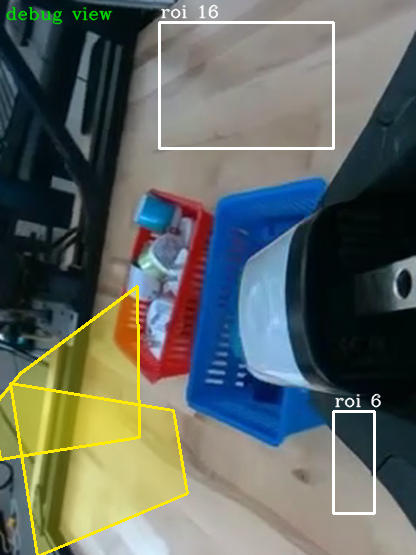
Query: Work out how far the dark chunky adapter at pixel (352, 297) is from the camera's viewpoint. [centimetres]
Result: 8 centimeters
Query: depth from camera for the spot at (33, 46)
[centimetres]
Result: 101 centimeters
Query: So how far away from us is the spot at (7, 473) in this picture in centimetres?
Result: 376 centimeters
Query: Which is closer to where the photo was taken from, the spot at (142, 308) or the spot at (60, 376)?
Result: the spot at (142, 308)
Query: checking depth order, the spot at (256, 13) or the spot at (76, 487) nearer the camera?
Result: the spot at (256, 13)
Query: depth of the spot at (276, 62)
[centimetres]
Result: 46 centimeters
